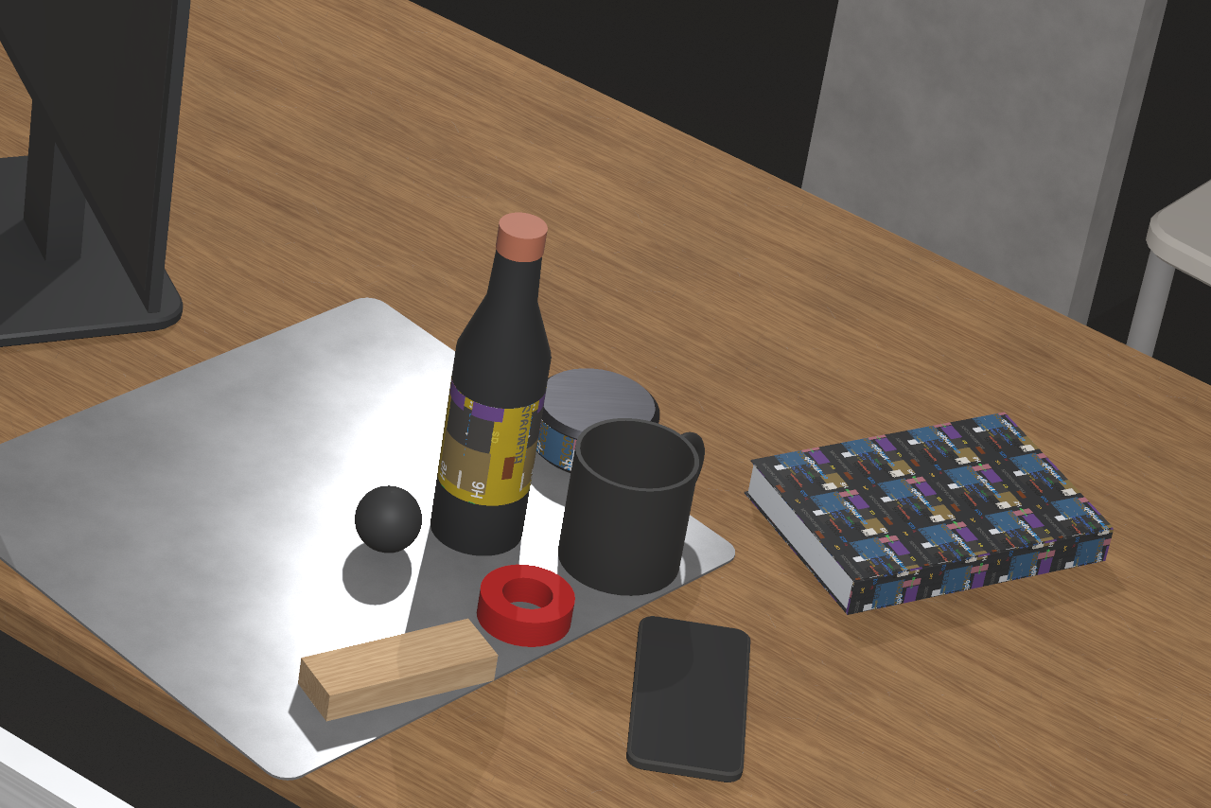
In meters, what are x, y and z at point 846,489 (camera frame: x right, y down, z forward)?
(0.158, 0.056, 2.690)

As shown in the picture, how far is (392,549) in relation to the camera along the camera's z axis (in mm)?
2587

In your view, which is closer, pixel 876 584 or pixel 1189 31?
pixel 876 584

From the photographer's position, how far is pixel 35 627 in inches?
98.73

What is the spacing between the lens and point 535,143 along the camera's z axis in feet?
10.014

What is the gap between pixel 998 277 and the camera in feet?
12.921

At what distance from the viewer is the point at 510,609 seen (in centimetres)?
254.1

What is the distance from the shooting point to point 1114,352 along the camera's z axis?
2927 millimetres

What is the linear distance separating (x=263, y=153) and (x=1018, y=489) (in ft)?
2.077

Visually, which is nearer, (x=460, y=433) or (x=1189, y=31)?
(x=460, y=433)

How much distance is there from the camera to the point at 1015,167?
12.714 ft

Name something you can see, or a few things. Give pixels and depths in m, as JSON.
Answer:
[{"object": "block", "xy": [396, 669], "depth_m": 2.475}, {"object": "phone", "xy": [689, 699], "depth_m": 2.514}]

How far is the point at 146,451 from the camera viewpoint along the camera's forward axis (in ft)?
8.715

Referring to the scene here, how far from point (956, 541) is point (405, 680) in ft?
1.322

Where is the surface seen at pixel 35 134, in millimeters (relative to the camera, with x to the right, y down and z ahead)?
(-389, -184, 2797)

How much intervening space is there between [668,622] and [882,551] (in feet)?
0.519

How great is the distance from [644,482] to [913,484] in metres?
0.189

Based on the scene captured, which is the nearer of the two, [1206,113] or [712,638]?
[712,638]
